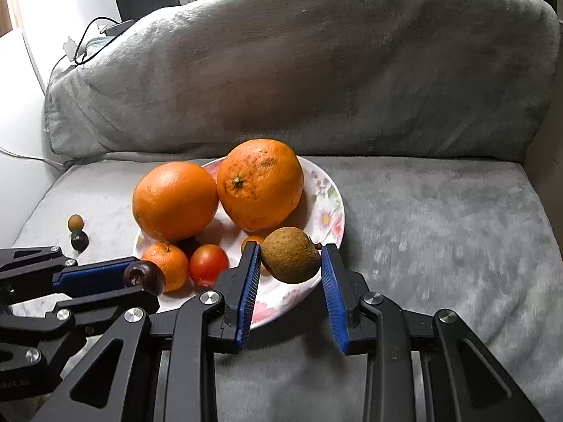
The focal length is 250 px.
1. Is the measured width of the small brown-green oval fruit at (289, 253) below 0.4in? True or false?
False
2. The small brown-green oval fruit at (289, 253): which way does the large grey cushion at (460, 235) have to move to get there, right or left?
Left
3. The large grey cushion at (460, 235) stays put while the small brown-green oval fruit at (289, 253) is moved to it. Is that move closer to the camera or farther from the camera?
Farther
